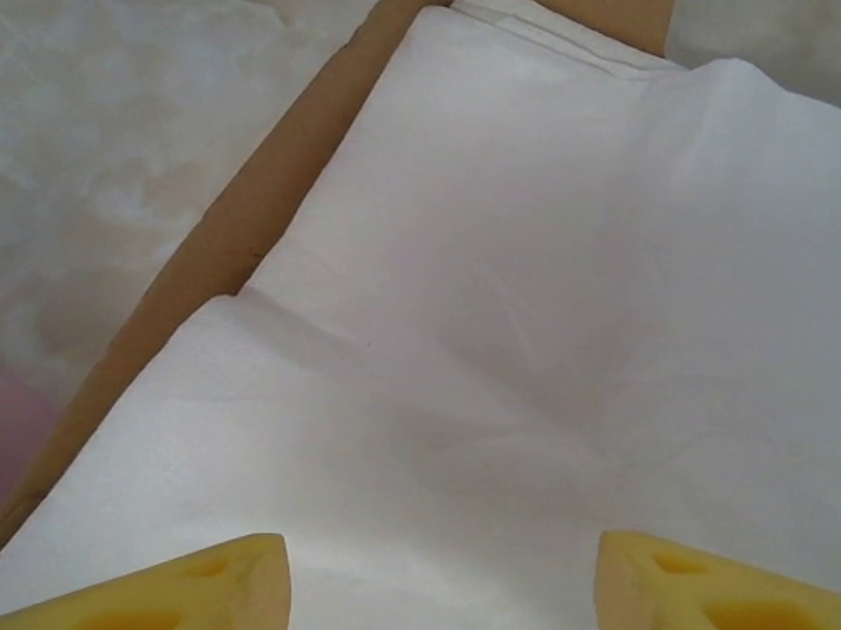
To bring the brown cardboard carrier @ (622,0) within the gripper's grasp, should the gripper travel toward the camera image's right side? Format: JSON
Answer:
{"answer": "yes"}
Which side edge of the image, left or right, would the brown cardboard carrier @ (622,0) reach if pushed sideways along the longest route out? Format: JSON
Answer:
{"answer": "left"}
